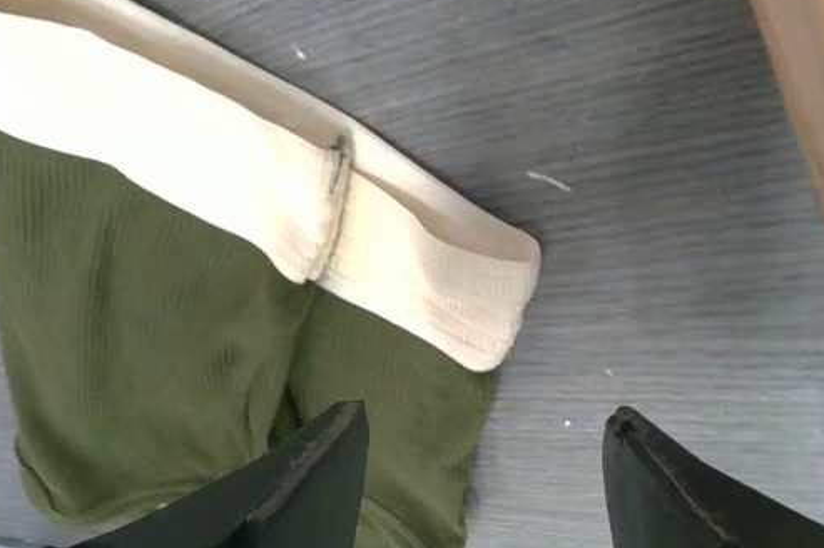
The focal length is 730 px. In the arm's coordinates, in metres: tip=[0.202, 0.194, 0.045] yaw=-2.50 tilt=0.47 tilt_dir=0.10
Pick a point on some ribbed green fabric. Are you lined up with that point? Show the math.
Ribbed green fabric: pixel (156, 326)
Spot straight below the gripper: (541, 323)
Gap right in the image ~ -0.114 m
Gap up in the image ~ -0.022 m
Image right, in the arm's axes = (cos(yaw), sin(yaw)) = (cos(-2.50), sin(-2.50)) = (-0.801, -0.598)
Image up, in the arm's axes = (-sin(yaw), cos(yaw)) = (0.598, -0.801)
Move = gap right * image right + gap up * image up = -0.114 * (-0.801, -0.598) + (-0.022) * (0.598, -0.801) = (0.078, 0.086) m
New position = tip + move = (0.202, 0.194) + (0.078, 0.086) = (0.280, 0.280) m
Distance to move = sqrt(0.078**2 + 0.086**2) = 0.116 m
Lined up (within 0.02 m)? 0.116 >= 0.02, so no
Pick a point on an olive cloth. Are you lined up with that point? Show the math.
Olive cloth: pixel (249, 276)
Spot straight below the gripper: (541, 323)
Gap right in the image ~ -0.075 m
Gap up in the image ~ 0.003 m
Image right, in the arm's axes = (cos(yaw), sin(yaw)) = (cos(-2.50), sin(-2.50)) = (-0.801, -0.598)
Image up, in the arm's axes = (-sin(yaw), cos(yaw)) = (0.598, -0.801)
Move = gap right * image right + gap up * image up = -0.075 * (-0.801, -0.598) + 0.003 * (0.598, -0.801) = (0.062, 0.042) m
New position = tip + move = (0.202, 0.194) + (0.062, 0.042) = (0.264, 0.236) m
Distance to move = sqrt(0.062**2 + 0.042**2) = 0.075 m
Lined up (within 0.02 m)? 0.075 >= 0.02, so no
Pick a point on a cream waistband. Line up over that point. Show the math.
Cream waistband: pixel (77, 71)
Spot straight below the gripper: (541, 323)
Gap right in the image ~ -0.104 m
Gap up in the image ~ 0.055 m
Image right, in the arm's axes = (cos(yaw), sin(yaw)) = (cos(-2.50), sin(-2.50)) = (-0.801, -0.598)
Image up, in the arm's axes = (-sin(yaw), cos(yaw)) = (0.598, -0.801)
Move = gap right * image right + gap up * image up = -0.104 * (-0.801, -0.598) + 0.055 * (0.598, -0.801) = (0.116, 0.018) m
New position = tip + move = (0.202, 0.194) + (0.116, 0.018) = (0.318, 0.212) m
Distance to move = sqrt(0.116**2 + 0.018**2) = 0.117 m
Already lined up (within 0.02 m)? 0.117 >= 0.02, so no
